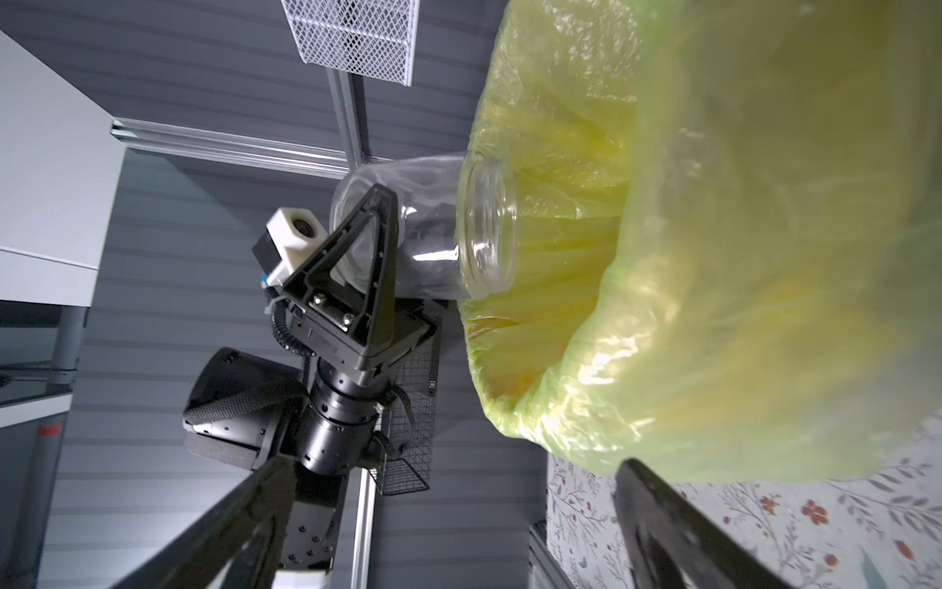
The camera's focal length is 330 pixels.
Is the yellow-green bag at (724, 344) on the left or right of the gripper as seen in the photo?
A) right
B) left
A) right

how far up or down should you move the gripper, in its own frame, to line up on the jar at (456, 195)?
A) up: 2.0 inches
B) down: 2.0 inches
A) up: 2.0 inches

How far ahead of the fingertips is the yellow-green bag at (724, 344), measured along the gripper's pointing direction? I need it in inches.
0.4 inches.

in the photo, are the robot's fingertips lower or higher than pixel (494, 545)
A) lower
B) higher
B) higher

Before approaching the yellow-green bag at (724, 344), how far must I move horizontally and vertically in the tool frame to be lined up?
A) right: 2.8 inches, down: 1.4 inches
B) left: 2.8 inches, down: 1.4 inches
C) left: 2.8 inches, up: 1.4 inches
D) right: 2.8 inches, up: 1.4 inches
D) right: 2.8 inches, up: 1.4 inches

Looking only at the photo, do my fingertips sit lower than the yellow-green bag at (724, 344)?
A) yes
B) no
A) yes

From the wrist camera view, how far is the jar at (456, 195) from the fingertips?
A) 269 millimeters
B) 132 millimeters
B) 132 millimeters

